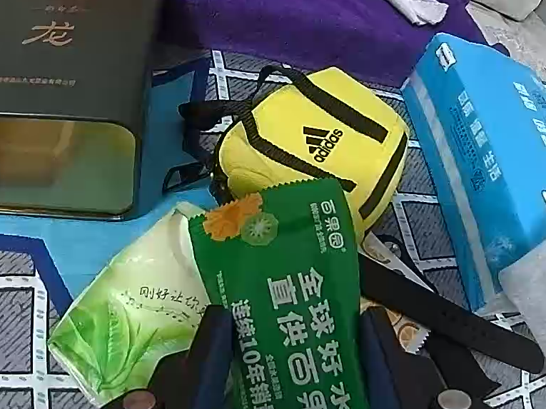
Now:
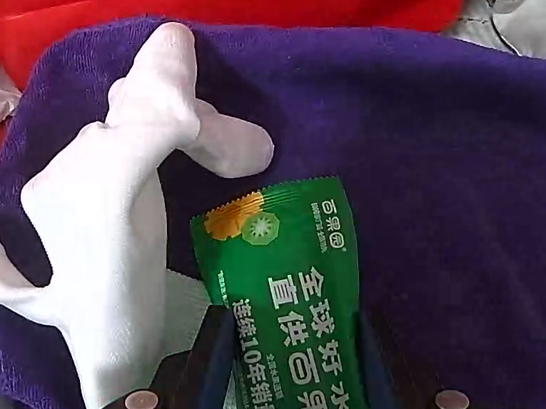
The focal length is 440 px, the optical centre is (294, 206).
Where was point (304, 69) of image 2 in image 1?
out of view
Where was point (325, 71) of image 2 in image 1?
out of view
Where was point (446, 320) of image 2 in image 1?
out of view
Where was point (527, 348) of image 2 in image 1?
out of view
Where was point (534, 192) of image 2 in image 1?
out of view
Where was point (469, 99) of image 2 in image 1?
out of view
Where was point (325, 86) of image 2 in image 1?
out of view
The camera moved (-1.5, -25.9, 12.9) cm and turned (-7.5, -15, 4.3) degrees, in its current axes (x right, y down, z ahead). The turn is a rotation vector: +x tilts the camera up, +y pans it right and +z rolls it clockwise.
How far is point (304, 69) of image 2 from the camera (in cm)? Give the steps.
In image 1: out of view, so can't triangulate
Depth by eye ≈ 17.1 cm
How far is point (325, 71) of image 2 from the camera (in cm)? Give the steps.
In image 1: out of view, so can't triangulate
Depth by eye ≈ 17.2 cm
